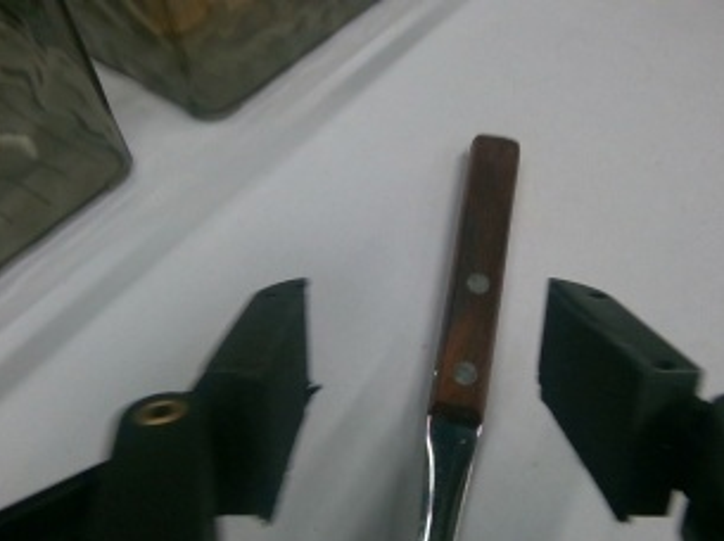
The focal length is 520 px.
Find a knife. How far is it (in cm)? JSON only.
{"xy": [454, 406], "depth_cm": 12.1}
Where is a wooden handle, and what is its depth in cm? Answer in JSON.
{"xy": [483, 231], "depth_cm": 14.9}
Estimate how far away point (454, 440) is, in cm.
12.2
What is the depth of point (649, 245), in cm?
16.2
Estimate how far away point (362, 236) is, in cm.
15.7
